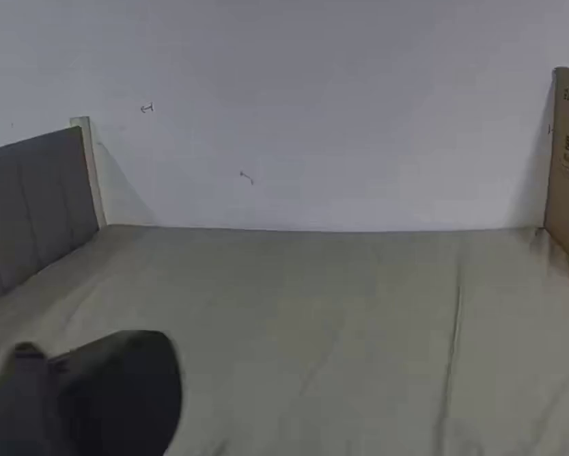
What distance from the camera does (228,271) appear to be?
3.256ft

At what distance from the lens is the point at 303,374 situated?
628 millimetres

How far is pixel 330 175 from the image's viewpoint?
1118mm

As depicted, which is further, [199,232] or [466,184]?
[199,232]

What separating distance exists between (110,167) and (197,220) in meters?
0.367

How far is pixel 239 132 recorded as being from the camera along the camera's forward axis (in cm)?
113.2

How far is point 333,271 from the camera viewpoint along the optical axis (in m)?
0.942

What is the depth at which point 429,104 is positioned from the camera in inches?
38.20

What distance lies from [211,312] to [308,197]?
49.2cm

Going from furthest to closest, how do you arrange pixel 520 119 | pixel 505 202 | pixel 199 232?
1. pixel 199 232
2. pixel 505 202
3. pixel 520 119

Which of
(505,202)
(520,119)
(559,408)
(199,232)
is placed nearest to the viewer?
(559,408)

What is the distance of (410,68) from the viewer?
944 mm

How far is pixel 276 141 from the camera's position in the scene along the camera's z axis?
111.6 cm

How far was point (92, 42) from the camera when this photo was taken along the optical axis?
3.721ft

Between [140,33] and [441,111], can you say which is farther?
[140,33]

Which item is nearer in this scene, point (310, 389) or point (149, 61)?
point (310, 389)

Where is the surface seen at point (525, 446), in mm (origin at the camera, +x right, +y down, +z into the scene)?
(295, 316, 408)

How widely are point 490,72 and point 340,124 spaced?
453 millimetres

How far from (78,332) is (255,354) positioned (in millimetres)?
396

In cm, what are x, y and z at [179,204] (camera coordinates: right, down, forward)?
(-35.1, -6.7, 128.0)

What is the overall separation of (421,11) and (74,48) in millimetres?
1157

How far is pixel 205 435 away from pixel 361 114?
0.863 meters

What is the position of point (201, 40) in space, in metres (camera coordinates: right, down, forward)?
(-0.267, -0.530, 1.049)
